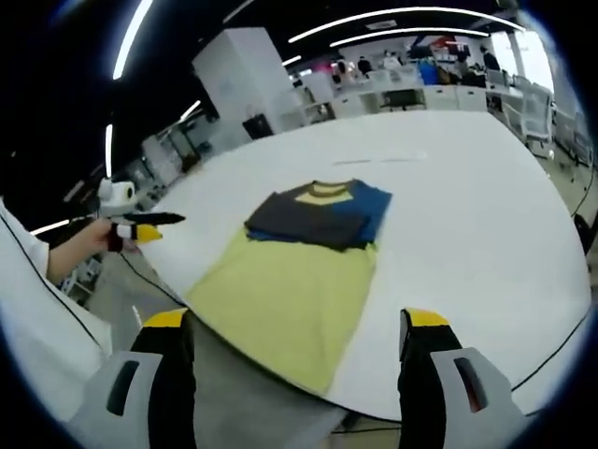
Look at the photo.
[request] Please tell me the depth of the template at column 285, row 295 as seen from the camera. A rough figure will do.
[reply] ~31 cm
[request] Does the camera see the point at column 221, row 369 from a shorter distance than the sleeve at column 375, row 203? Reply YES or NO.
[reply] YES
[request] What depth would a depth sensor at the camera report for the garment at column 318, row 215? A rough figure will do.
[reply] ~43 cm
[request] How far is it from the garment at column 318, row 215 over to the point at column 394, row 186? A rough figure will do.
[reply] ~19 cm
